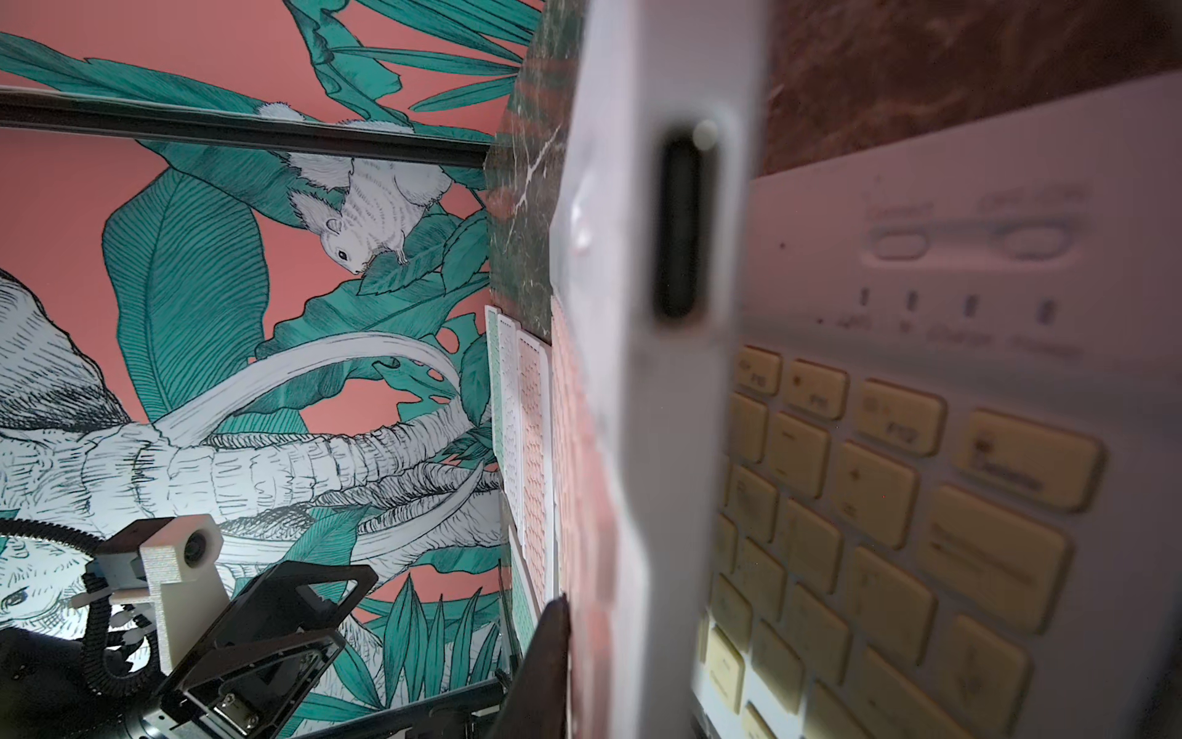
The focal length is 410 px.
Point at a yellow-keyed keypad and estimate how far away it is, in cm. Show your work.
Position in the image: (894, 480)
Endpoints: (856, 524), (885, 456)
Span in pixels = sqrt((885 - 856)^2 + (524 - 456)^2) = 74 px
True span ≈ 1.4 cm
Distance from the camera = focal length * true span / span in pixels = 410 * 1.4 / 74 = 7.8 cm
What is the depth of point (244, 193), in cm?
61.3
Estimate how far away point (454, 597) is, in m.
0.842
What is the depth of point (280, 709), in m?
0.256
